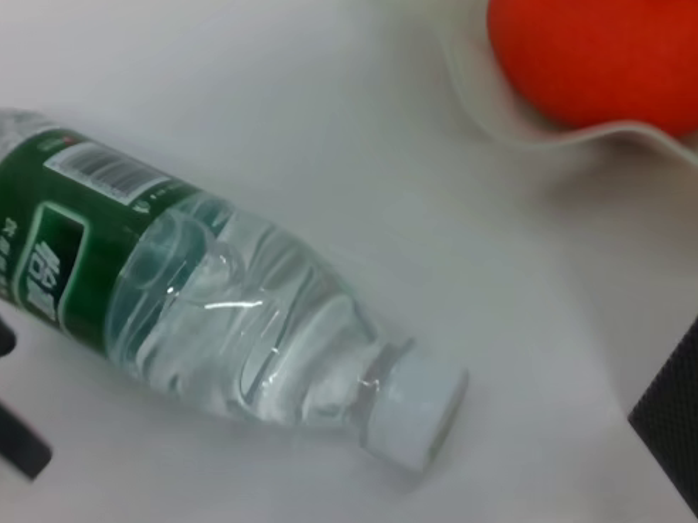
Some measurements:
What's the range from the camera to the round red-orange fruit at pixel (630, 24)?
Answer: approx. 26.5 cm
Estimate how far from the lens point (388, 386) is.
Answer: approx. 23.6 cm
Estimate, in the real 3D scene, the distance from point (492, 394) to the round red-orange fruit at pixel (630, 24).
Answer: approx. 12.3 cm
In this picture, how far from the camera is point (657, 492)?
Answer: approx. 25.6 cm
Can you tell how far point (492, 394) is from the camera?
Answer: approx. 27.4 cm
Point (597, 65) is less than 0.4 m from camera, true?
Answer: yes
